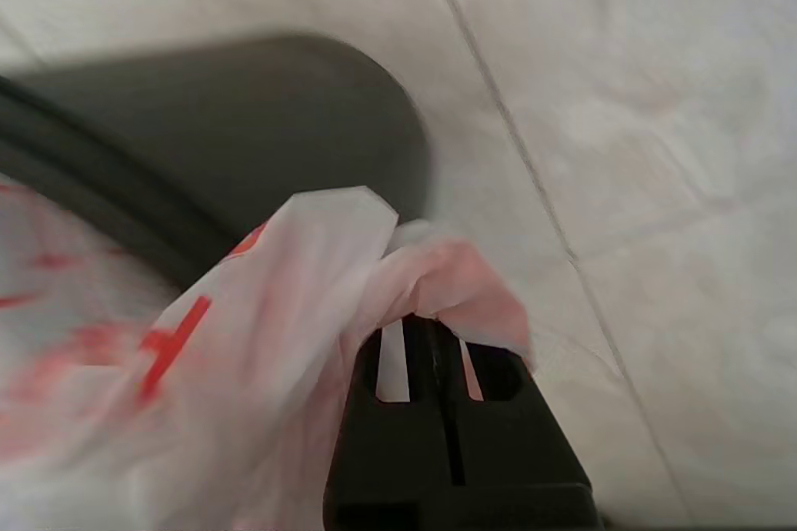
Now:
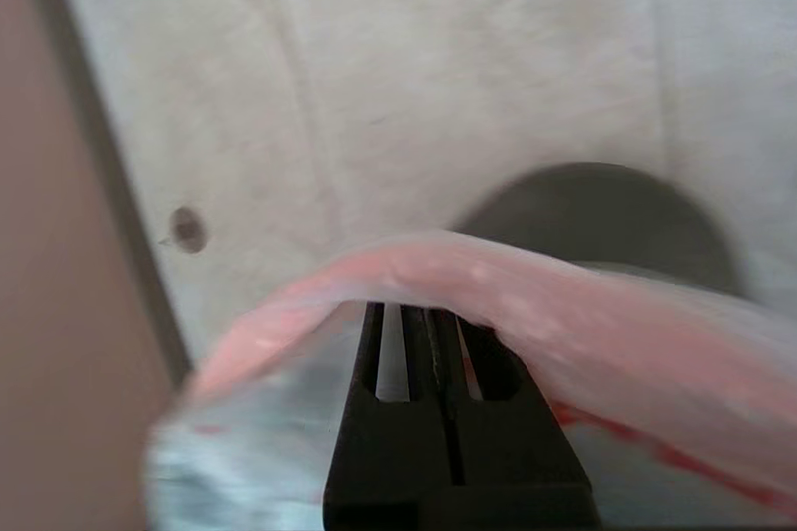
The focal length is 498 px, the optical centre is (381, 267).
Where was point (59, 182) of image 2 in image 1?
out of view
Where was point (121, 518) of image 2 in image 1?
out of view
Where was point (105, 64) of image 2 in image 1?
out of view
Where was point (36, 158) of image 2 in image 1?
out of view
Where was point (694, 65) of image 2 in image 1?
out of view
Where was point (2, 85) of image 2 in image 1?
out of view
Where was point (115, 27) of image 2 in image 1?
out of view
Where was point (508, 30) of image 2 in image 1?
out of view
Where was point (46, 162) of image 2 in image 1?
out of view
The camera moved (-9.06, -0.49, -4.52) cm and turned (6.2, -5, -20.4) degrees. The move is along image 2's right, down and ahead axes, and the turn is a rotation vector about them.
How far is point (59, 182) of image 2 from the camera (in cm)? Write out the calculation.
Same point in image 1: out of view, so can't triangulate
Depth by eye ≈ 57.3 cm
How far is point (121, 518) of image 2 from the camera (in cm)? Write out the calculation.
Same point in image 1: out of view, so can't triangulate
Depth by eye ≈ 61.1 cm
